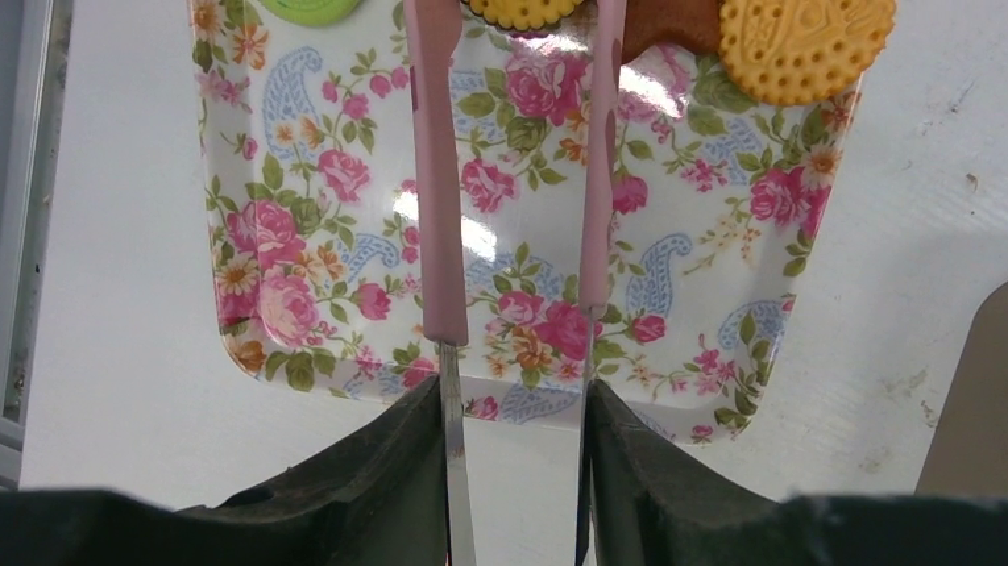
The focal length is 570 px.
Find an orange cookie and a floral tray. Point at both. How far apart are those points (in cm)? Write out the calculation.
Orange cookie: pixel (801, 45), depth ≈ 16.8 cm
Floral tray: pixel (728, 161), depth ≈ 19.8 cm
Gap in the image plane ≈ 2.9 cm
Depth gap = 19.8 - 16.8 = 3.0 cm
Distance = √(gap in the image plane² + depth gap²) = √(2.9² + 3.0²) = 4.2 cm
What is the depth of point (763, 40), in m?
0.170
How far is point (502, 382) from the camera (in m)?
0.238
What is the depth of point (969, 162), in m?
0.196
